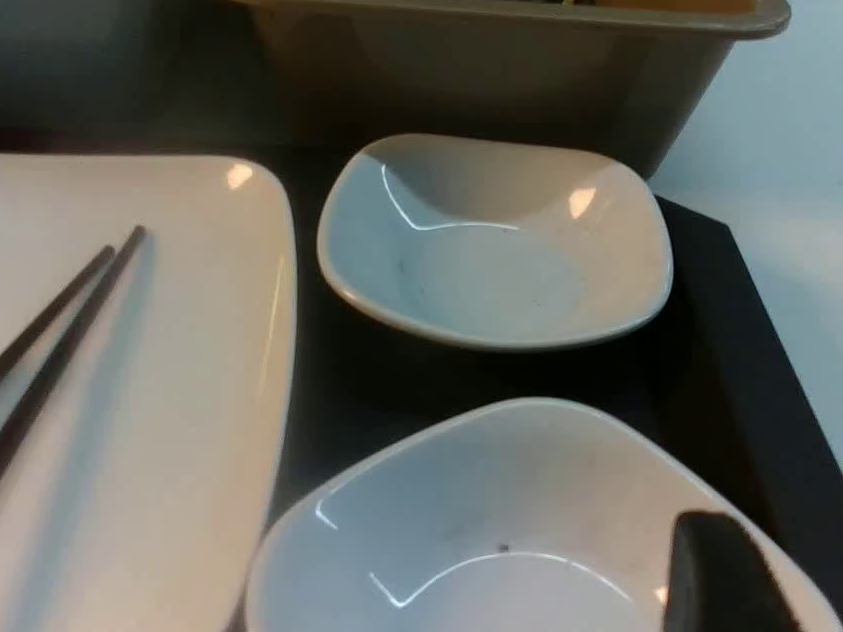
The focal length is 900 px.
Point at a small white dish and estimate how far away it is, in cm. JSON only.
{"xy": [494, 241], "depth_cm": 36.8}
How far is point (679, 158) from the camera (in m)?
0.453
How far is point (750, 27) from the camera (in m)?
0.346
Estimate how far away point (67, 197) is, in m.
0.348
